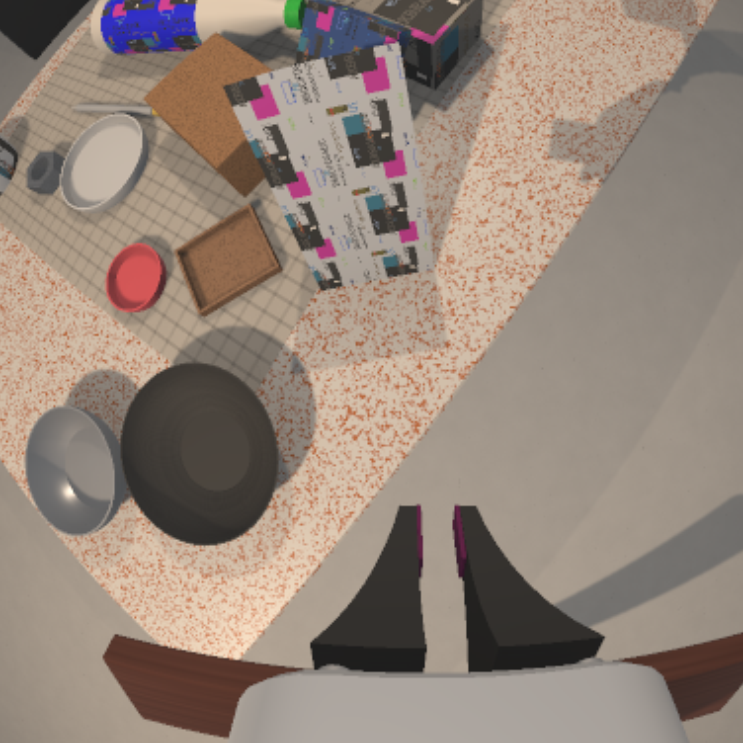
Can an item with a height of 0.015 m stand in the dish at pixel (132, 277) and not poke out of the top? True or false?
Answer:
false
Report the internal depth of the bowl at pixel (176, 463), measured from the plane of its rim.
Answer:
0.032 m
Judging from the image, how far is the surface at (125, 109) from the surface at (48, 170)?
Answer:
0.094 m
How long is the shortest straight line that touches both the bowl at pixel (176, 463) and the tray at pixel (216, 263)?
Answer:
0.045 m
